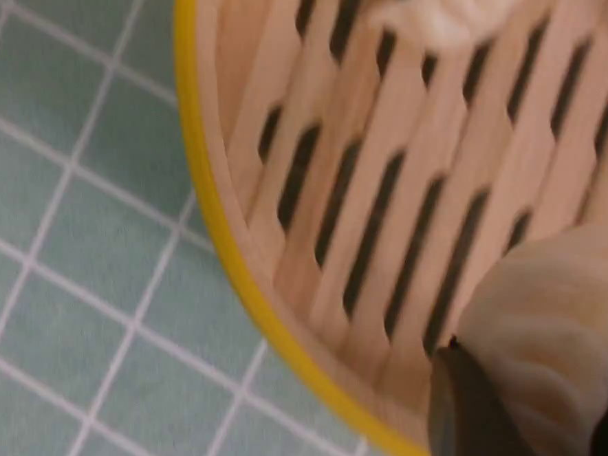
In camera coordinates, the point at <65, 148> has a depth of 0.240 meters.
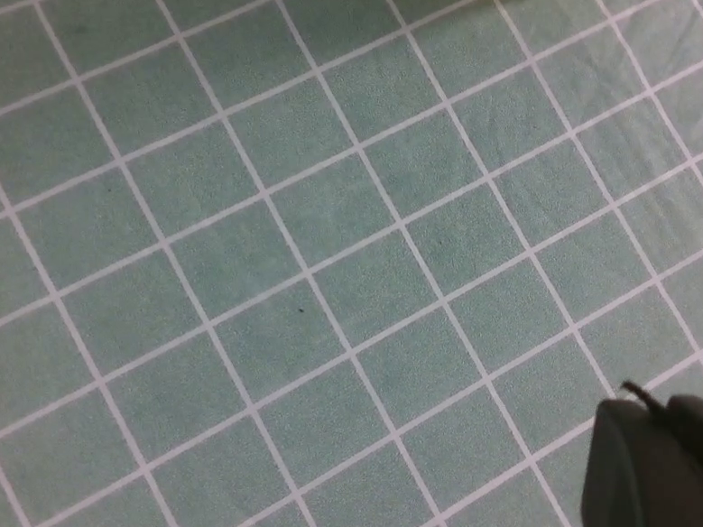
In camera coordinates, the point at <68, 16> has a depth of 0.357 meters.
